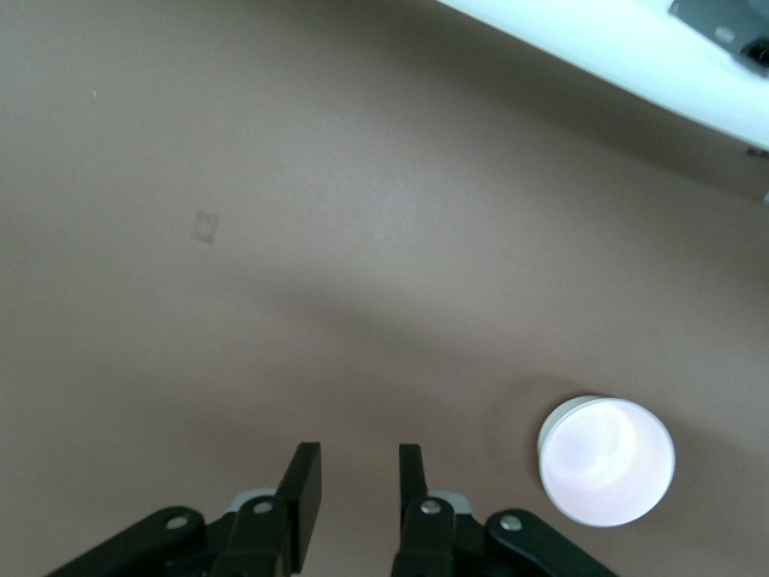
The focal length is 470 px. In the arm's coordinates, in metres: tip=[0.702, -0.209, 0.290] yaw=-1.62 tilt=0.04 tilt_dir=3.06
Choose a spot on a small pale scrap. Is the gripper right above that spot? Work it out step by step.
Small pale scrap: at (207, 221)
Where the gripper would land: (378, 318)
Offset right in the image ≈ -0.164 m
Offset up in the image ≈ 0.097 m
Image right, in the arm's axes = (cos(yaw), sin(yaw)) = (cos(-1.62), sin(-1.62)) = (-0.049, -0.999)
Image up, in the arm's axes = (-sin(yaw), cos(yaw)) = (0.999, -0.049)
Move = offset right * image right + offset up * image up = -0.164 * (-0.049, -0.999) + 0.097 * (0.999, -0.049) = (0.105, 0.159) m
New position = tip + move = (0.702, -0.209) + (0.105, 0.159) = (0.807, -0.050) m
Length of the move = sqrt(0.105^2 + 0.159^2) = 0.191 m
Lined up (within 0.02 m)? 0.191 >= 0.02, so no
